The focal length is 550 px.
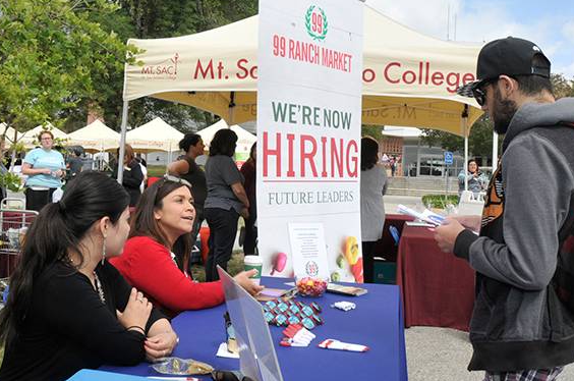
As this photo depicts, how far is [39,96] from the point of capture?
15.0 feet

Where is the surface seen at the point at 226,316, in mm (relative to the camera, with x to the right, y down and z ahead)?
(-217, 455, 2023)

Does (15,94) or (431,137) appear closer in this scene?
(15,94)

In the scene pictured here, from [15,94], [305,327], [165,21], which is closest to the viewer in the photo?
[305,327]

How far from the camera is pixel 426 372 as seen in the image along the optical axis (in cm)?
406

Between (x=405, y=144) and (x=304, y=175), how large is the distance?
1977 inches

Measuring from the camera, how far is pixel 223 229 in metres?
5.91

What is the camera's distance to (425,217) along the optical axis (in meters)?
3.48

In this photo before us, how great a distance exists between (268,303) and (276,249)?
117 centimetres

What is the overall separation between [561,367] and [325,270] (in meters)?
2.22

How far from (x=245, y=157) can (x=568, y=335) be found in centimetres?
1854

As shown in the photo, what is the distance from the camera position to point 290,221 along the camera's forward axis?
143 inches

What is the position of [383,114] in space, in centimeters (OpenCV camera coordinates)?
(157, -124, 887)

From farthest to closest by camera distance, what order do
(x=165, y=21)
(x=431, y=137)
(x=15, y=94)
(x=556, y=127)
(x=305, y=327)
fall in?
(x=431, y=137) → (x=165, y=21) → (x=15, y=94) → (x=305, y=327) → (x=556, y=127)

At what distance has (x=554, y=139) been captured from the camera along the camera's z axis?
56.2 inches

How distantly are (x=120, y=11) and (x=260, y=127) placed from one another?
700 inches

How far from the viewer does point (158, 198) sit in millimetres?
2642

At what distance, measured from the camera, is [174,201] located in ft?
8.70

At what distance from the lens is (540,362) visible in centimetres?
146

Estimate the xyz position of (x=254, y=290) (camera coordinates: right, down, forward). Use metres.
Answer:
(-0.14, 0.45, 2.48)

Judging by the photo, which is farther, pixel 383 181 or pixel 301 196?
pixel 383 181

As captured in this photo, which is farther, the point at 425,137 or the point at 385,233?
the point at 425,137

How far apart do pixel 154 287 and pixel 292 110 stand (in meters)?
1.60
